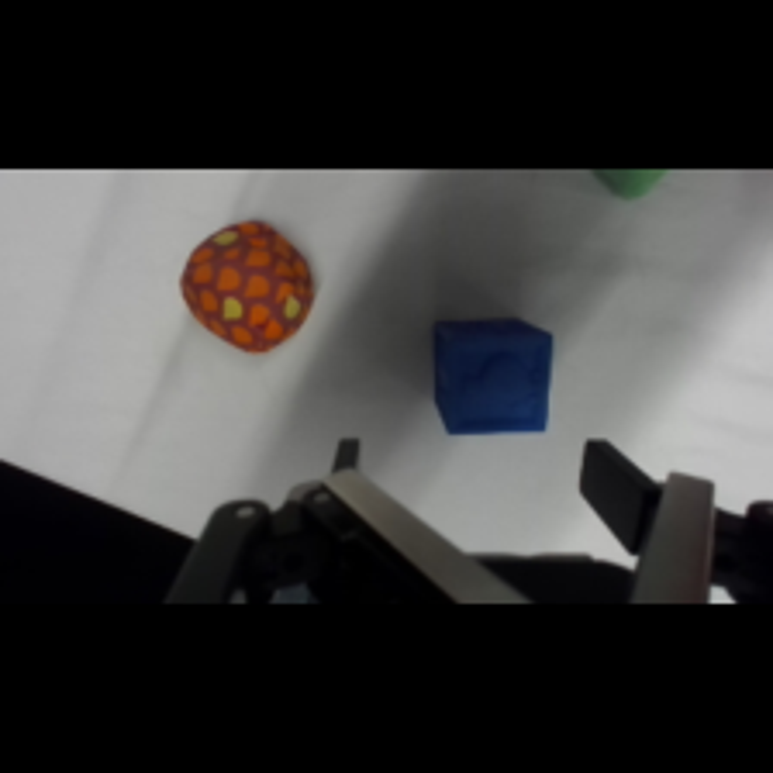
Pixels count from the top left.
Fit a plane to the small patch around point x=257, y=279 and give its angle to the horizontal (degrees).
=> 18
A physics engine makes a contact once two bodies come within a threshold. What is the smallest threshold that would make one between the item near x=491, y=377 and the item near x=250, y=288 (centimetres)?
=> 7.2
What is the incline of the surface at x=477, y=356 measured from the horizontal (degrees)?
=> 4
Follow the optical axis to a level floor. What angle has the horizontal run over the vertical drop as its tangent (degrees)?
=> 17
